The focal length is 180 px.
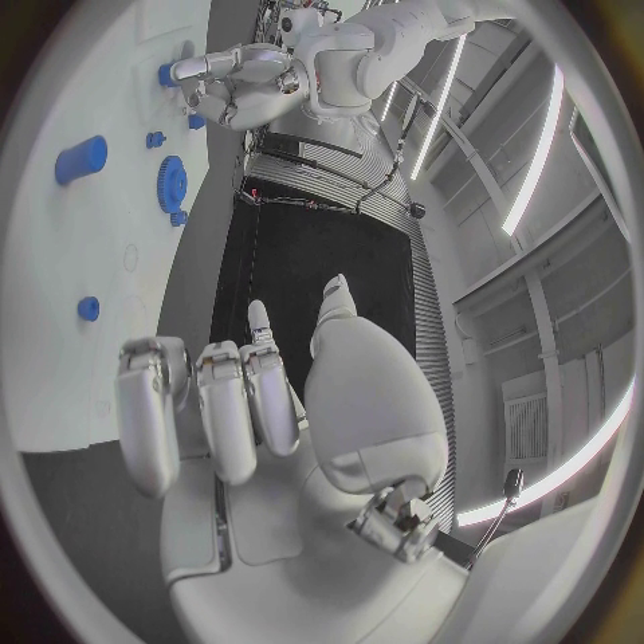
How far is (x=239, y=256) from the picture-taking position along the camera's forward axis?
2.882 feet

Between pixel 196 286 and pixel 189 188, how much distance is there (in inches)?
7.10

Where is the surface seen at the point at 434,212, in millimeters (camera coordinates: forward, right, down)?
(2172, 1761, -1301)

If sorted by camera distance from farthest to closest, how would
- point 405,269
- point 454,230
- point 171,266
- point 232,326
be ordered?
point 454,230
point 405,269
point 232,326
point 171,266

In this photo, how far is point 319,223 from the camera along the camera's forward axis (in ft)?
3.505

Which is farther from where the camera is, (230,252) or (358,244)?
(358,244)

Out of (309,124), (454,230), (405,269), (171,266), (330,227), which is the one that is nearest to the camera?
(171,266)

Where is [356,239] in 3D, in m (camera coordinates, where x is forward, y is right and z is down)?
(1.157, 0.273, -0.445)

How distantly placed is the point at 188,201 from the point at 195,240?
8.7cm

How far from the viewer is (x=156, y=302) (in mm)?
185

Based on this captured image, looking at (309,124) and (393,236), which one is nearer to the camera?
(309,124)

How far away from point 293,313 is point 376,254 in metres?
0.707

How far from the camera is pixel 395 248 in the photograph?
131.1 centimetres

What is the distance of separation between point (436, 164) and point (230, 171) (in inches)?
142.54

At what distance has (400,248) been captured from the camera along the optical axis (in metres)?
1.344

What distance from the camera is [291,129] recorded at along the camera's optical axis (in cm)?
51.2

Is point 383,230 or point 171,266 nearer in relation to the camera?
point 171,266

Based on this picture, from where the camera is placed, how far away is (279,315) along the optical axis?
900 mm

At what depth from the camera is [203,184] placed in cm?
28.7

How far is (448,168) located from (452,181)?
0.764ft

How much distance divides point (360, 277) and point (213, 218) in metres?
0.899

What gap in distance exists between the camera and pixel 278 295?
91.5 cm

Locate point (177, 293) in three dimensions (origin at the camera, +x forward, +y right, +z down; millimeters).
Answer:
(254, -235, -39)
